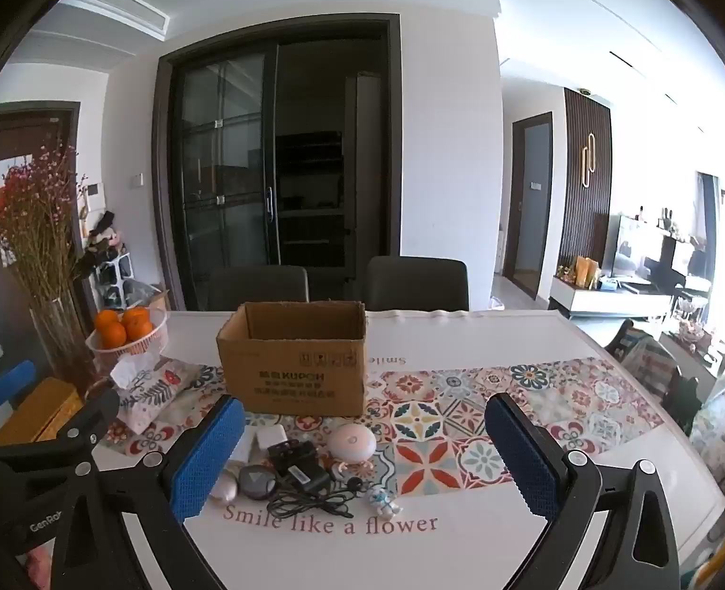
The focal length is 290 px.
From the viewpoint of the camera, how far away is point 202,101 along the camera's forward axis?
1342 millimetres

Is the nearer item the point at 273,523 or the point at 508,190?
the point at 273,523

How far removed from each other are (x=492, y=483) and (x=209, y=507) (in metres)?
0.390

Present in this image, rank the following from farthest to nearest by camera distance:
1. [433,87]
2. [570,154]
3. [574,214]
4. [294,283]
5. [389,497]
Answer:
[574,214] → [570,154] → [433,87] → [294,283] → [389,497]

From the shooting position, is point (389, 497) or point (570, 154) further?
point (570, 154)

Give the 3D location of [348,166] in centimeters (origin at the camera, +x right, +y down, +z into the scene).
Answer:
(-8.2, -78.5, 166.0)

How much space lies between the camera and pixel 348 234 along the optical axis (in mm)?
1827

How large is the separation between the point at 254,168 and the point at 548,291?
9.284 feet

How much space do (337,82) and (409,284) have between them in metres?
2.278

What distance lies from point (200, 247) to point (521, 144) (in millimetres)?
3786

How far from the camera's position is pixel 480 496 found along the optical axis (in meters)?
0.297

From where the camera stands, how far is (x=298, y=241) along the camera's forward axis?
115.80 inches

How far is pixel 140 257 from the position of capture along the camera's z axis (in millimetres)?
1590

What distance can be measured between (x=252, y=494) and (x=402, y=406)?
291mm

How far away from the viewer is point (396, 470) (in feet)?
1.159

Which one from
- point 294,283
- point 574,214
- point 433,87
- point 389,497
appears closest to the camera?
point 389,497

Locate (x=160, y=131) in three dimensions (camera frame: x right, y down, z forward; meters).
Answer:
(-1.276, -1.069, 1.313)

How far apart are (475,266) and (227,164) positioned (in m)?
1.625

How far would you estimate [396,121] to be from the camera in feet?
4.432

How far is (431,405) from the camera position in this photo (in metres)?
0.480

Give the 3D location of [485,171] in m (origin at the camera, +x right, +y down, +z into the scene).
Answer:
(0.692, -0.706, 1.444)

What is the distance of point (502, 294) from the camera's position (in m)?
3.041

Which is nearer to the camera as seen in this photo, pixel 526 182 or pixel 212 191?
pixel 212 191
